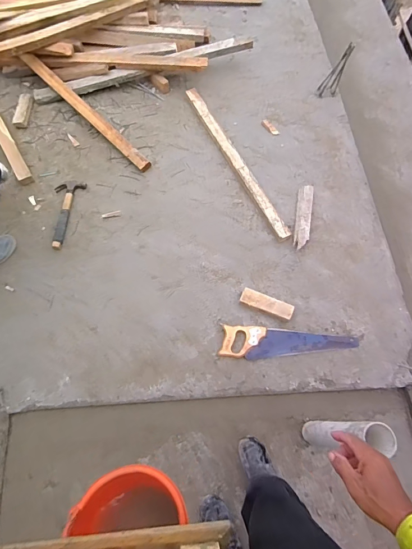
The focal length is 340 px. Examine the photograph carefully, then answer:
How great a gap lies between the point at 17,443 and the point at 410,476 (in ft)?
4.555

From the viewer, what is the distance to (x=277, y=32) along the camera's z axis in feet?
6.837

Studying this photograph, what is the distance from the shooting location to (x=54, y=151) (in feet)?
5.569

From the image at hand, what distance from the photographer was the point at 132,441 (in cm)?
122.1

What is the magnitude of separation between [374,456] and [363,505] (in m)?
0.065

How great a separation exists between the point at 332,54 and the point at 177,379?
7.145 ft

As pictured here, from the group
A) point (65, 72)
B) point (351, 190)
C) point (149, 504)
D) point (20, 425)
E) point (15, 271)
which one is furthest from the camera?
point (65, 72)

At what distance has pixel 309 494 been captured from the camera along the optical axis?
3.820 ft

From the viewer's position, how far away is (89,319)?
137.8 cm

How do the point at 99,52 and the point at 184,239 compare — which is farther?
the point at 99,52

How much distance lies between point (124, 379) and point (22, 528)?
55.1 cm

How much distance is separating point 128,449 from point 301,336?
0.761 meters

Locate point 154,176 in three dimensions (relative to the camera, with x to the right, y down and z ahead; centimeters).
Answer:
(-24.7, -46.6, 162.3)

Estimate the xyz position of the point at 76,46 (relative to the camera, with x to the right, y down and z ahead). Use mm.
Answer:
(-678, -1188, 1780)

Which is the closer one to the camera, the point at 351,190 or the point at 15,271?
the point at 15,271

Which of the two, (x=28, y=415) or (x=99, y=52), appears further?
(x=99, y=52)

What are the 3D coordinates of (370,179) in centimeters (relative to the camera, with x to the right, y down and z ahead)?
(79.6, -45.7, 164.7)

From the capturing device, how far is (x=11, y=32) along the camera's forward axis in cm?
170.9

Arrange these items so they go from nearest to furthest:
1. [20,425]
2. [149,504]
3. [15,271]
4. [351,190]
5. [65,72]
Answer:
[149,504] < [20,425] < [15,271] < [351,190] < [65,72]

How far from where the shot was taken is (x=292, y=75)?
201.3 cm

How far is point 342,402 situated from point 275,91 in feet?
5.127

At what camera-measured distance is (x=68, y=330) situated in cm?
136.0

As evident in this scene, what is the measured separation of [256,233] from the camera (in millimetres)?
1525
